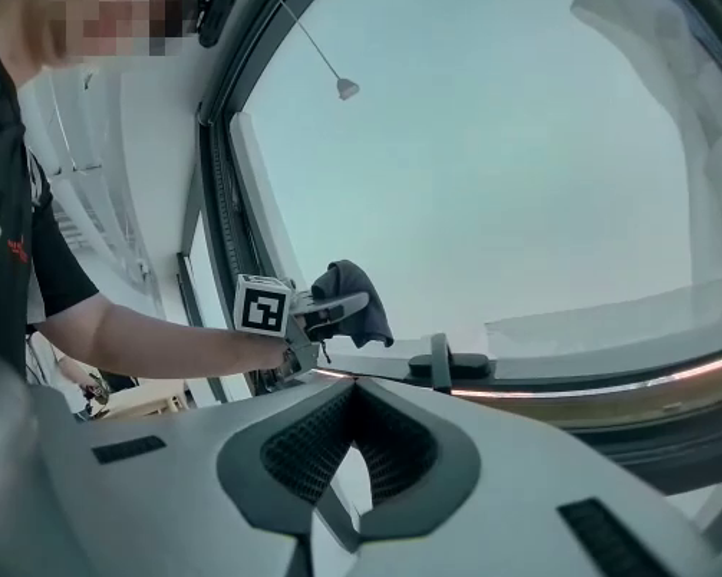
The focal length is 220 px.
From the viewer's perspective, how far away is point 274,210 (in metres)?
0.500

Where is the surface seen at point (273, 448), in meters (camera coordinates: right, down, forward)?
(-0.028, 0.052, 0.059)

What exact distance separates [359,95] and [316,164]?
151 millimetres

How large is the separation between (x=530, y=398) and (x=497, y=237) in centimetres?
19.4

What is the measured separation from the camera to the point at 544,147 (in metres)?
0.161

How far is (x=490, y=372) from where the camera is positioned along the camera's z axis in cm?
25.0

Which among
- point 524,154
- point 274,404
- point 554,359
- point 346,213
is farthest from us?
point 346,213

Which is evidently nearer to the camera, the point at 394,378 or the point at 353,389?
the point at 353,389

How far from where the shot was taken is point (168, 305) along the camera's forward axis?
7.180ft

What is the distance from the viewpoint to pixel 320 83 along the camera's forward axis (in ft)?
1.028

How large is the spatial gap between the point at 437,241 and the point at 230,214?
502 millimetres

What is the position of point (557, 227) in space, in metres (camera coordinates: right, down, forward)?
(0.211, -0.063, 0.179)

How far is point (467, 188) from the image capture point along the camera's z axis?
23.2 centimetres

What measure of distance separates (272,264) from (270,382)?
0.301 meters

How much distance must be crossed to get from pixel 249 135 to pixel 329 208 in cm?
38.5

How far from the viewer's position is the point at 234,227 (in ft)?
1.618

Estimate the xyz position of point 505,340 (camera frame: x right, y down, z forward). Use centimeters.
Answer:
(18.7, 7.0, 24.8)

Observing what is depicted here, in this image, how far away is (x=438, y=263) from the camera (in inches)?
11.23

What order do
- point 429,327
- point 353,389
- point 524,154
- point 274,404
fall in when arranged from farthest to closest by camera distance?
point 429,327, point 524,154, point 353,389, point 274,404

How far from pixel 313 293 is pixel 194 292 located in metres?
1.979

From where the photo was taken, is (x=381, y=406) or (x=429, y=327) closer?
(x=381, y=406)

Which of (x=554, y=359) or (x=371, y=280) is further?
(x=371, y=280)

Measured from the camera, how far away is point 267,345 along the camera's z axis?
30.2 cm
